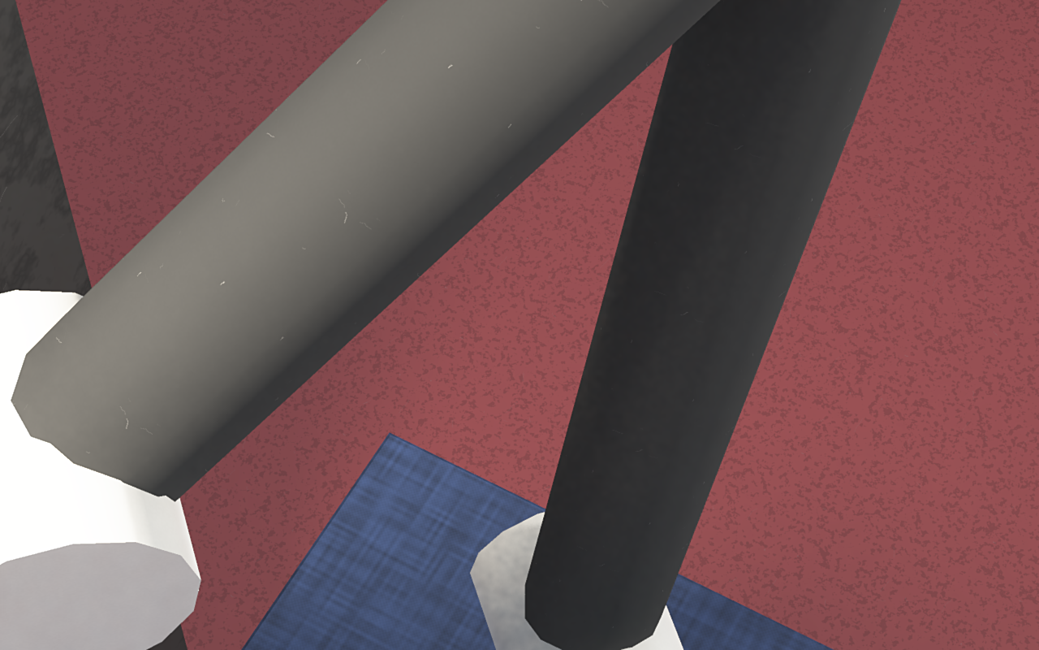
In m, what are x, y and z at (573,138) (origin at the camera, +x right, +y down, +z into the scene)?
(0.061, -0.210, 2.402)

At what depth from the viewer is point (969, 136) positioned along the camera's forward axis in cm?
241.3

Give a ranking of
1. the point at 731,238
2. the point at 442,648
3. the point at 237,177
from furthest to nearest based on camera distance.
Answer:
1. the point at 442,648
2. the point at 731,238
3. the point at 237,177

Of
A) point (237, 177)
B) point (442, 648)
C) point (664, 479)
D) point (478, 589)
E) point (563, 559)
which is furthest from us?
point (442, 648)

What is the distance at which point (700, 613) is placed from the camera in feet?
3.496

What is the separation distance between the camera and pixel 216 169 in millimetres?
548

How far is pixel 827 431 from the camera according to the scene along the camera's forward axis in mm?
2192

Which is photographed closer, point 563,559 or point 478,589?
point 563,559

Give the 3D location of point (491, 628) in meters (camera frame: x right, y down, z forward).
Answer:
(-0.012, 0.128, 0.897)

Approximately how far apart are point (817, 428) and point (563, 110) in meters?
1.704

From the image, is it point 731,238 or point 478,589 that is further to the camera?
point 478,589

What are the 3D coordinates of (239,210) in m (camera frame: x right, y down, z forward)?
(-0.071, -0.029, 0.535)

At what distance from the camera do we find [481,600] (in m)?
0.905

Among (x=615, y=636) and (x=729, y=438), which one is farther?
(x=615, y=636)

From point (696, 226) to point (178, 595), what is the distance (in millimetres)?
188

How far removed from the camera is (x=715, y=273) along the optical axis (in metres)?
0.652

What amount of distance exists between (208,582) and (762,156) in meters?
1.555

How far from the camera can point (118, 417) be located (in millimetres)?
547

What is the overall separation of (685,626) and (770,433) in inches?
45.00

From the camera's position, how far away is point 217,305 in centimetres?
53.7

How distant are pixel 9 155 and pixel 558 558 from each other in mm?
398

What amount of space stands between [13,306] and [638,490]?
26.1 cm

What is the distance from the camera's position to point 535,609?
2.821 feet
